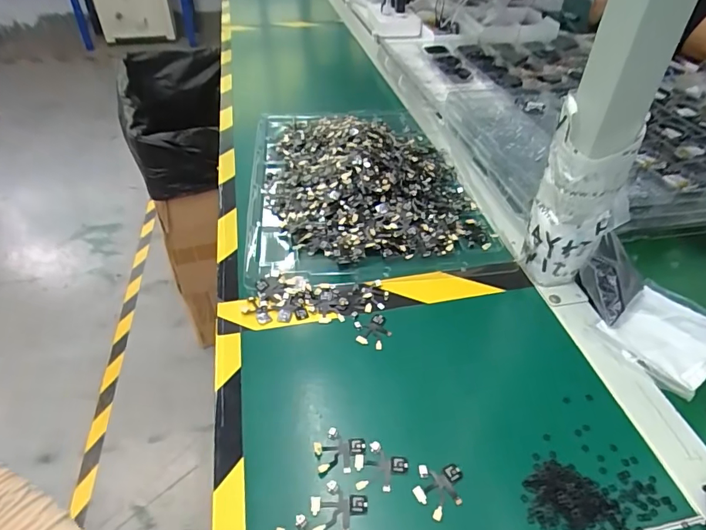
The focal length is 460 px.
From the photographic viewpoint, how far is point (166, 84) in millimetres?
1431

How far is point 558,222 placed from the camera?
15.81 inches

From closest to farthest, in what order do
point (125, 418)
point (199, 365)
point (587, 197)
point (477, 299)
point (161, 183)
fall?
1. point (587, 197)
2. point (477, 299)
3. point (161, 183)
4. point (125, 418)
5. point (199, 365)

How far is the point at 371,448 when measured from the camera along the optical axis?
321mm

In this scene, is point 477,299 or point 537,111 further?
point 537,111

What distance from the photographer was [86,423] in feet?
3.878

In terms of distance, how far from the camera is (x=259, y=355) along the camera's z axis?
387 mm

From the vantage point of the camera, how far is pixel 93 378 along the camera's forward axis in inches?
49.75

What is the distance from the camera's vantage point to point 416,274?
0.458 metres

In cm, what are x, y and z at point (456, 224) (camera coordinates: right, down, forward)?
(11.6, -4.5, 51.3)

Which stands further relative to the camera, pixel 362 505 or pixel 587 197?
pixel 587 197

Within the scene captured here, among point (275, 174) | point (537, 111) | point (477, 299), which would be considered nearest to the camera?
point (477, 299)

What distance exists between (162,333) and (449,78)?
3.676 ft

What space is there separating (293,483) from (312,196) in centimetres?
32.2

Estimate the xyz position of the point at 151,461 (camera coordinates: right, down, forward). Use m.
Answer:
(-0.478, 0.466, 1.090)

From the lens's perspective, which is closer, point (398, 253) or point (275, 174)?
point (398, 253)

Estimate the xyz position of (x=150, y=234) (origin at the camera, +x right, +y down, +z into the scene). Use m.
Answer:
(-0.786, -0.117, 1.780)

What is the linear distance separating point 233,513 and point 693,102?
0.835 meters

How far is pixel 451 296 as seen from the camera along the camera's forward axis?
441 mm

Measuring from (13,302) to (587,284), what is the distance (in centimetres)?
173.8

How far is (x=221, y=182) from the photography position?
600mm

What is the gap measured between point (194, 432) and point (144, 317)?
0.492 metres

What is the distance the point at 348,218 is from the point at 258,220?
10.3 cm
